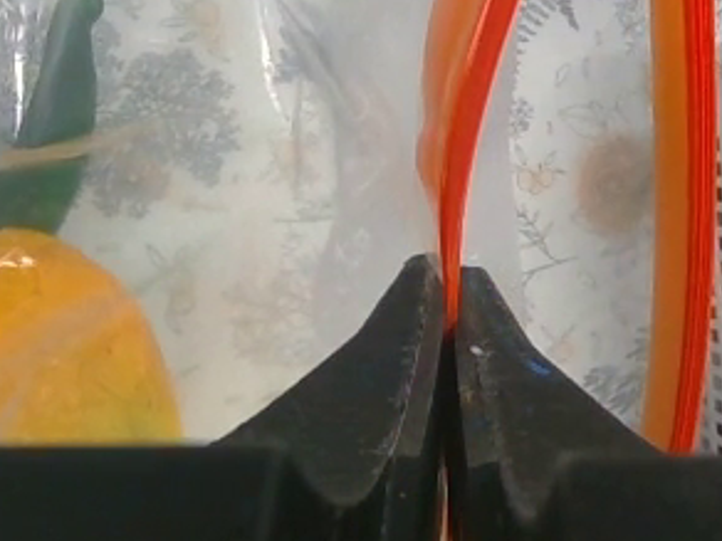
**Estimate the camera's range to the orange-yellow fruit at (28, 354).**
The orange-yellow fruit at (28, 354) sits about 258 mm away.

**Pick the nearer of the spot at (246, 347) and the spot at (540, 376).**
the spot at (540, 376)

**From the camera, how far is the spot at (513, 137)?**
Somewhere near 402 mm.

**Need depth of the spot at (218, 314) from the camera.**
Estimated at 359 mm.

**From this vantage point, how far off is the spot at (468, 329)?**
About 112 mm from the camera.

